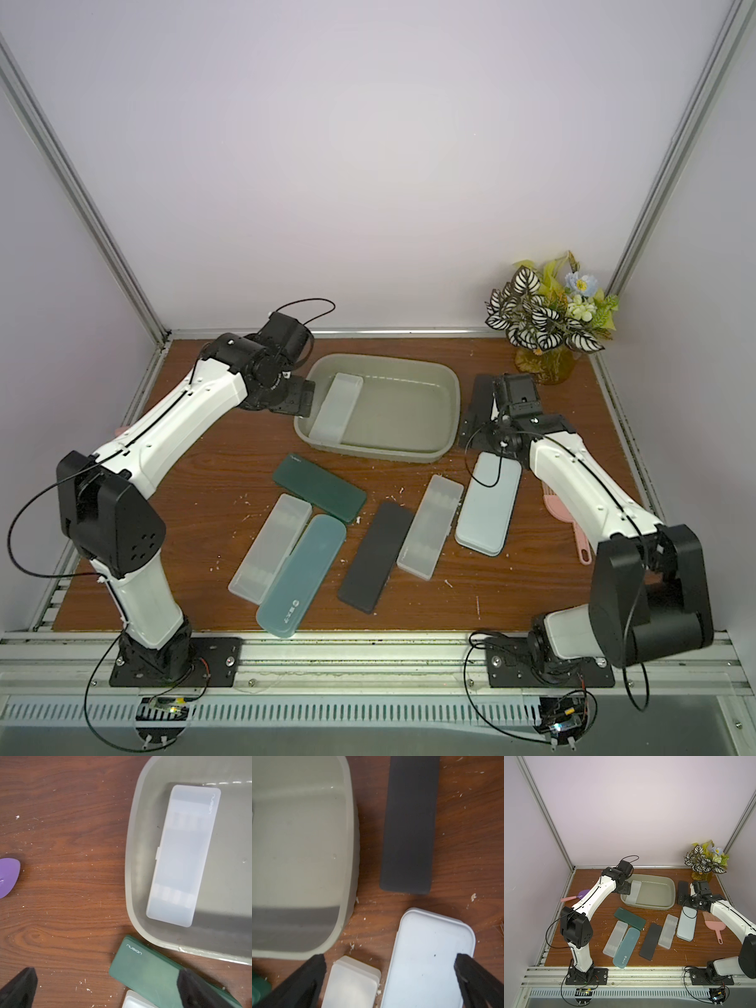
| left or right the purple trowel at [2, 877] | left |
| gripper advance to level with the purple trowel at [2, 877] | 220 mm |
